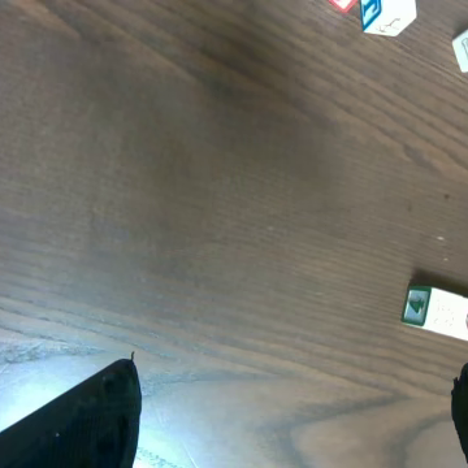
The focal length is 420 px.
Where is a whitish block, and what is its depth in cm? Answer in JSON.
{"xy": [389, 20], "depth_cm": 31.3}
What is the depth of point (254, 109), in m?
0.30
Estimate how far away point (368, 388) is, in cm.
31.2
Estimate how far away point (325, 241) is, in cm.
30.8
